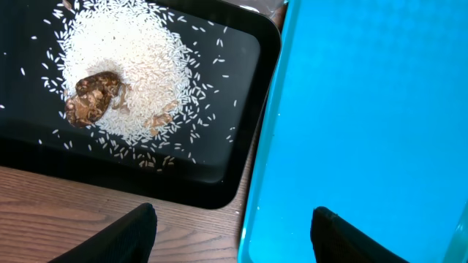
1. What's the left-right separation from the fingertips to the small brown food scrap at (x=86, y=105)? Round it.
Left by 5 in.
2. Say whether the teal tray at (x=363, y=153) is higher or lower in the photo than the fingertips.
Higher.
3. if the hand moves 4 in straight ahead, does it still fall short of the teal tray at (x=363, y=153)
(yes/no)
Yes.
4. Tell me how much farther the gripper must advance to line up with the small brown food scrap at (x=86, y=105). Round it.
5 in.
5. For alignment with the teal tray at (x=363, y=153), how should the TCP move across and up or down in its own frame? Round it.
Right by 6 in, then down by 3 in.
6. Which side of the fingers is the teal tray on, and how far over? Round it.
Right by 6 in.
